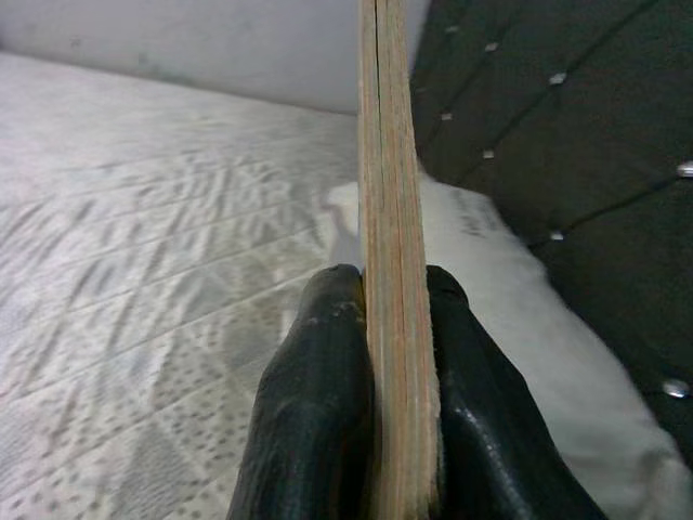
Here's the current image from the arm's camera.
In this picture, how far from the camera is the spot at pixel <452, 262>?
approximately 534 mm
From the camera, how far is the thin book @ <392, 195>?
approximately 82 mm
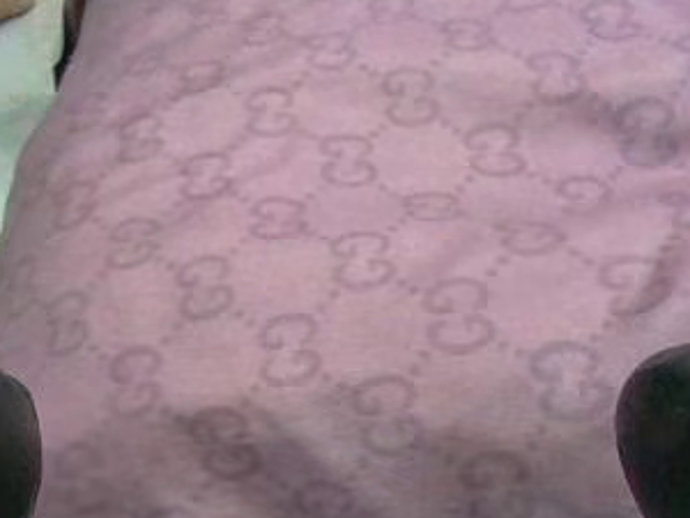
In this picture, how far from the camera is the spot at pixel <534, 238>?
approximately 199 mm
From the camera, how far is the spot at pixel <633, 141>?
approximately 217 mm
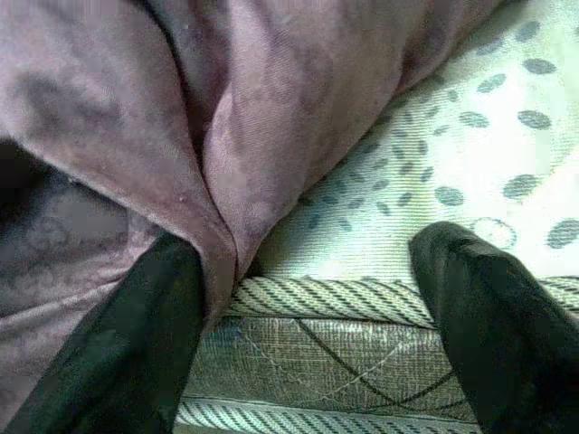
In this picture, how far from the camera is the blanket @ <253, 136>?
approximately 78 mm
From the camera, how far is the spot at pixel <256, 372>?
approximately 105 mm
